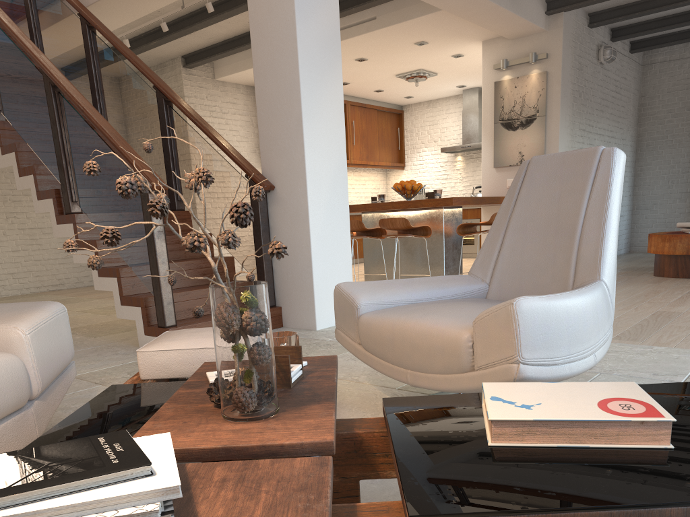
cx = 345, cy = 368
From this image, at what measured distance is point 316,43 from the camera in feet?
13.0

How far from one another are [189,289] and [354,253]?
640 cm

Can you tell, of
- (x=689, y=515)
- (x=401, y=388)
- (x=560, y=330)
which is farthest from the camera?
(x=401, y=388)

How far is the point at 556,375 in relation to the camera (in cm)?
176

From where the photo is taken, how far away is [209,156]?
454cm

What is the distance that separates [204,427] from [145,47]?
736 centimetres

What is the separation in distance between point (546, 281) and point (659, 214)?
844 centimetres

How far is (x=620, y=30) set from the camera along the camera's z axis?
306 inches

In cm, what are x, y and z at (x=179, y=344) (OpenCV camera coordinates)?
(-54, -8, 193)

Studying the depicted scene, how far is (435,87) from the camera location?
9735 millimetres

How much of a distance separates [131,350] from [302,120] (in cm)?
193

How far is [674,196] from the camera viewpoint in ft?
30.1

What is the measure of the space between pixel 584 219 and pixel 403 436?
4.85ft

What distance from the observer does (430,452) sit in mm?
1103

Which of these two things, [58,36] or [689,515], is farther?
[58,36]

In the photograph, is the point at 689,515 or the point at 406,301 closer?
the point at 689,515

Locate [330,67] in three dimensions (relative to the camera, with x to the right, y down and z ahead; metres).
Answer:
(-0.10, -2.09, 4.09)

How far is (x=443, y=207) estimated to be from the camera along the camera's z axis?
5744 millimetres

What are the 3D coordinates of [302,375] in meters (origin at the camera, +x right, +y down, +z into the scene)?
(-0.11, 0.02, 1.52)

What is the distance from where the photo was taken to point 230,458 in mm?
1085

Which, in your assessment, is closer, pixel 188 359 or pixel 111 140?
pixel 188 359

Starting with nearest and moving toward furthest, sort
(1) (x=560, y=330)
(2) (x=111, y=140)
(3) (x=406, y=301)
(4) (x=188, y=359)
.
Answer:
(1) (x=560, y=330) < (4) (x=188, y=359) < (3) (x=406, y=301) < (2) (x=111, y=140)

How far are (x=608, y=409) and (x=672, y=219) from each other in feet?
31.7
